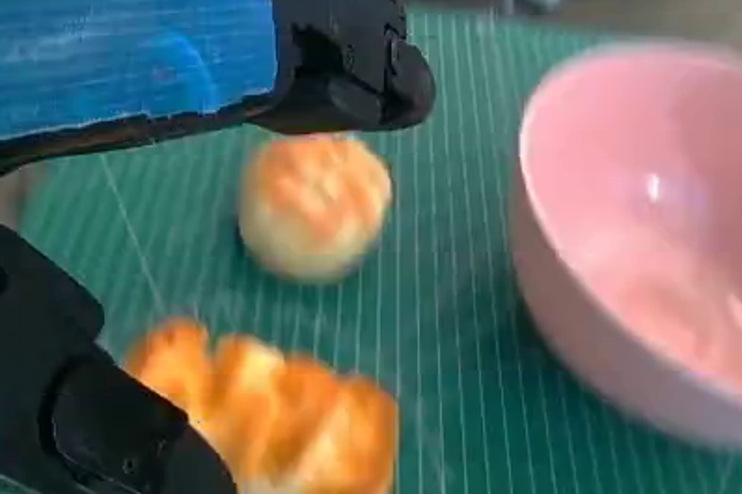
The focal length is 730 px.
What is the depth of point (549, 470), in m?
0.310
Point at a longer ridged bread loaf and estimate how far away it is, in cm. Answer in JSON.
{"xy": [273, 420], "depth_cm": 26.7}
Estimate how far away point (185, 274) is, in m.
0.354
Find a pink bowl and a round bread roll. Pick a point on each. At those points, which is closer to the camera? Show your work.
Pink bowl: at (707, 254), depth ≈ 37.5 cm
Round bread roll: at (312, 202), depth ≈ 33.2 cm
Compare the depths: 33.2 < 37.5
Answer: round bread roll
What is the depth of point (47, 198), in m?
0.374
